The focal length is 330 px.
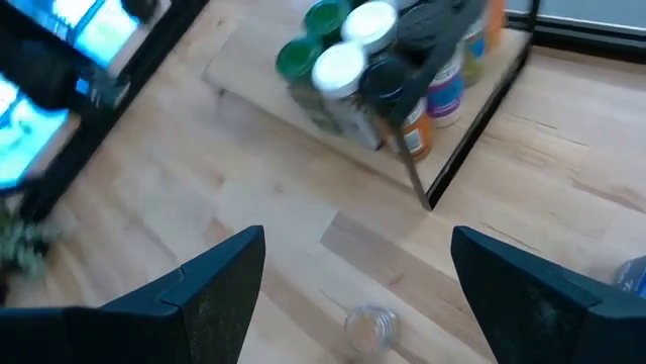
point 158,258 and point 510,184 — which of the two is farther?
point 158,258

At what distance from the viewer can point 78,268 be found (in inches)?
21.04

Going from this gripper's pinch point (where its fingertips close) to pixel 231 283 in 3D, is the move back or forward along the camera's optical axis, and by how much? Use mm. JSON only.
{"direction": "back", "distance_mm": 31}

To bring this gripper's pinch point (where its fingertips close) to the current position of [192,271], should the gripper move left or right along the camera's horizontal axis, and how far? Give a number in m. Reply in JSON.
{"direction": "left", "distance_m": 0.041}

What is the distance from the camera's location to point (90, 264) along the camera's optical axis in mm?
526

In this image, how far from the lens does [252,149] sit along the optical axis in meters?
0.476

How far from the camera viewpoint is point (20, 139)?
0.777 metres

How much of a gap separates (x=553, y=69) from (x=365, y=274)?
11.76 inches

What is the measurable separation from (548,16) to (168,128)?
1.892ft

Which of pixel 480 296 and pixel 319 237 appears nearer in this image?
pixel 480 296

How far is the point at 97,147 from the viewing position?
0.644 metres

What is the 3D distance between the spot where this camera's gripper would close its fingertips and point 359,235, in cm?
26.0

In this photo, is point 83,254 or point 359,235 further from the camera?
point 83,254

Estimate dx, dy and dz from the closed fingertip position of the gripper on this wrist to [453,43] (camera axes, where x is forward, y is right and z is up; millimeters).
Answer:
(88, 65, 103)

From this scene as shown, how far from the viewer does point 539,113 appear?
0.337 m

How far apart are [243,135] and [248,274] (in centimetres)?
43.0

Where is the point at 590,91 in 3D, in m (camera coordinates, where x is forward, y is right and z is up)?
(0.326, 0.263, 0.093)

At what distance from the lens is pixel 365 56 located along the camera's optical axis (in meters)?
0.268

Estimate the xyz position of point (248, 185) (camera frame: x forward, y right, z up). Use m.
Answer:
(0.455, -0.112, -0.003)

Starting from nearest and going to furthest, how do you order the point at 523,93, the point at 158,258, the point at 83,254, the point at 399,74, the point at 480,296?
the point at 480,296 < the point at 399,74 < the point at 523,93 < the point at 158,258 < the point at 83,254

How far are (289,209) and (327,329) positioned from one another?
14.8 cm

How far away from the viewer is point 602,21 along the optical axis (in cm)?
33.6

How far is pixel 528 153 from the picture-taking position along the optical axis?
0.328 meters

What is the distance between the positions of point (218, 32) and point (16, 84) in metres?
0.332

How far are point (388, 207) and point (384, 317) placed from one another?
0.122 metres

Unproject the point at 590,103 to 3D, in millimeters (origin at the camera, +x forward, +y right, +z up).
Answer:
(322, 260, 80)

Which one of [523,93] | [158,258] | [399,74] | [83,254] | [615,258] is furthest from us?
[83,254]
